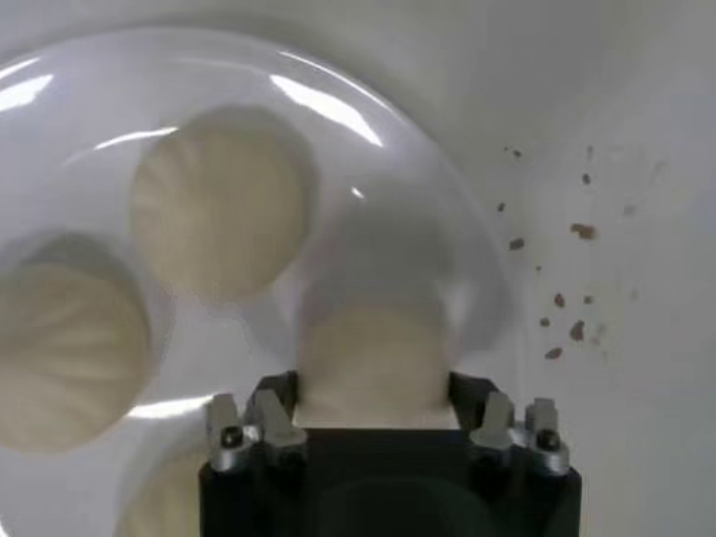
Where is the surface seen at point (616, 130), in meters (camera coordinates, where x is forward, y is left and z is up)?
(0.271, -0.146, 0.078)

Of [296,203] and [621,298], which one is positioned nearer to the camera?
[296,203]

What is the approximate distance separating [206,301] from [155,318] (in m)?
0.03

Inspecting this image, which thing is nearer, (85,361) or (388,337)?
(85,361)

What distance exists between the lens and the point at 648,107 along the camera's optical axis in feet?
0.90

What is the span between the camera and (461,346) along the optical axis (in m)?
0.25

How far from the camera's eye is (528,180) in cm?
26.3

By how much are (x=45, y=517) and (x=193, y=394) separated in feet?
0.28

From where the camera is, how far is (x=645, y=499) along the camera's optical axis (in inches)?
10.71

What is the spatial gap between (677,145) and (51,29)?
1.112 ft

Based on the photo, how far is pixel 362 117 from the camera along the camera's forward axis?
0.23 metres

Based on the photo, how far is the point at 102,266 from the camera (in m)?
0.22

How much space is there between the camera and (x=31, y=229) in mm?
218

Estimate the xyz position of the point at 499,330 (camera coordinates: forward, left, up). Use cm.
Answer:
(24.3, -7.2, -3.1)

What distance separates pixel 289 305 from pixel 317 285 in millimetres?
17

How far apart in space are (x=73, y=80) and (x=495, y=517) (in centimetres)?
23.7

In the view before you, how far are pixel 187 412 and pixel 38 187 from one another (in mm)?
126

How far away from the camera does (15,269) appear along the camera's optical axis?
0.22m

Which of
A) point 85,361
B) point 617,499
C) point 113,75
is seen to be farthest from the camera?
point 617,499

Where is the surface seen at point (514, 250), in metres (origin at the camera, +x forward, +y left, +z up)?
(0.262, -0.085, 0.010)

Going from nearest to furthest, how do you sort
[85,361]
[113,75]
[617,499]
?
[85,361], [113,75], [617,499]

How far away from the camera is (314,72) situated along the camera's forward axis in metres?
0.22

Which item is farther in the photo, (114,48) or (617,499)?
(617,499)
